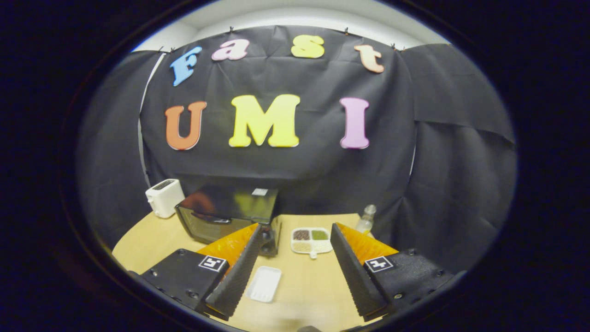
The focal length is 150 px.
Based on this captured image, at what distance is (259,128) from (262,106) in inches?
5.42

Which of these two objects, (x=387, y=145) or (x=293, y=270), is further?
(x=387, y=145)

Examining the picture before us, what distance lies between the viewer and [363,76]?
2.059 ft

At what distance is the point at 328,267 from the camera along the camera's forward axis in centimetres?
37.7

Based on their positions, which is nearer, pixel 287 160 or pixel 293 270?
pixel 293 270

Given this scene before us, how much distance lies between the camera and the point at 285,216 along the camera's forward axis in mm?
717

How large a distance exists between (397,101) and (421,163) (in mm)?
449

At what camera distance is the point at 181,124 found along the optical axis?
0.637 metres

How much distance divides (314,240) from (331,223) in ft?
0.549

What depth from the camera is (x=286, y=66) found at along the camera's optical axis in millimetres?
616

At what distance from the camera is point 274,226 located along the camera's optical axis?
1.438 ft

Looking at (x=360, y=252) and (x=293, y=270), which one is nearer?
(x=360, y=252)

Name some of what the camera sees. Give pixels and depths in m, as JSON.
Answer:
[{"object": "toaster oven", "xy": [228, 215], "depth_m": 0.374}]

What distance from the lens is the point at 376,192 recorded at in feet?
2.588

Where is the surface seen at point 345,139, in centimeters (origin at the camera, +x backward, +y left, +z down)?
(-71.4, -23.6, -16.3)

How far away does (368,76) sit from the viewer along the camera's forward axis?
0.625 m

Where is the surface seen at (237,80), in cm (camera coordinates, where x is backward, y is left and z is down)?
(-61.8, 33.9, -54.9)

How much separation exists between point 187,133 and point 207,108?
0.208 meters
